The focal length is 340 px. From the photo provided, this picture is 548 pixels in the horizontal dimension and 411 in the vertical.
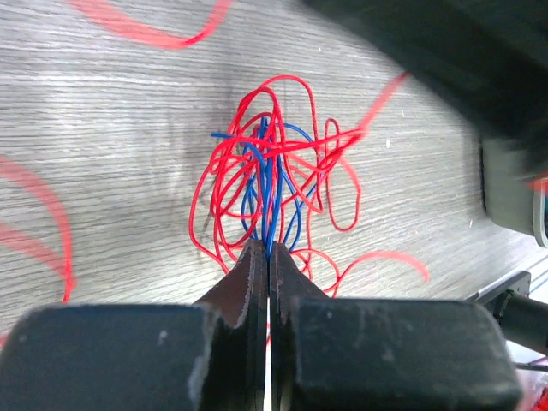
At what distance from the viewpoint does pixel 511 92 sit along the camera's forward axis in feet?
0.297

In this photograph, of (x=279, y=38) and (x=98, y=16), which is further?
(x=279, y=38)

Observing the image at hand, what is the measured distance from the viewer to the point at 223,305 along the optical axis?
3.12 inches

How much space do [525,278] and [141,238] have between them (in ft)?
1.830

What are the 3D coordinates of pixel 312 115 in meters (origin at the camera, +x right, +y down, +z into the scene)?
(0.024, -0.058, 0.213)

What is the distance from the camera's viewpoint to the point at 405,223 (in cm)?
29.9

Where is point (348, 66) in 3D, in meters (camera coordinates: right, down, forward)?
(0.050, -0.096, 0.227)

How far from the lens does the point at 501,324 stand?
0.436 metres

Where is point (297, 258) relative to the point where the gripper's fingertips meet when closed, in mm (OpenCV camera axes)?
(19, 16, 78)

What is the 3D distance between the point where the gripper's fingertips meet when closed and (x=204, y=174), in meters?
0.054

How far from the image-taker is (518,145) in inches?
3.51

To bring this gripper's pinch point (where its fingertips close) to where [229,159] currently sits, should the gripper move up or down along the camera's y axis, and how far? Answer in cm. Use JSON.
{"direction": "up", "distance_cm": 4.4}

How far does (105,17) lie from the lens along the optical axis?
140mm

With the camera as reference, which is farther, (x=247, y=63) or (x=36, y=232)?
(x=247, y=63)

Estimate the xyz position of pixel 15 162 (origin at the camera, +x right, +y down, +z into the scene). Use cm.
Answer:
(-10.1, -1.8, 13.0)

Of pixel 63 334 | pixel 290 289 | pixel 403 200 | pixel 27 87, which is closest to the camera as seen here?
pixel 63 334

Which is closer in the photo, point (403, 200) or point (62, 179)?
point (62, 179)

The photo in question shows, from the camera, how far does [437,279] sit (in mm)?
350

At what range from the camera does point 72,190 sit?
0.469 ft

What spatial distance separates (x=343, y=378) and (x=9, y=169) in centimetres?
15.1

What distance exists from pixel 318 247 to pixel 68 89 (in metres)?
0.171

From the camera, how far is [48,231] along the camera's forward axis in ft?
0.460

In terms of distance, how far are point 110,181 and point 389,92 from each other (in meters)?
0.208

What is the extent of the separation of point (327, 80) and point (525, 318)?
0.408 m

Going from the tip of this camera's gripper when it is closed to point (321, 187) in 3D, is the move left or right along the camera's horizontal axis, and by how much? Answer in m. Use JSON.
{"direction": "right", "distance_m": 0.035}

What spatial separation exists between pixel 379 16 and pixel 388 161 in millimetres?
185

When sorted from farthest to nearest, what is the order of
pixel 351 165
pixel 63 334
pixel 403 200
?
1. pixel 403 200
2. pixel 351 165
3. pixel 63 334
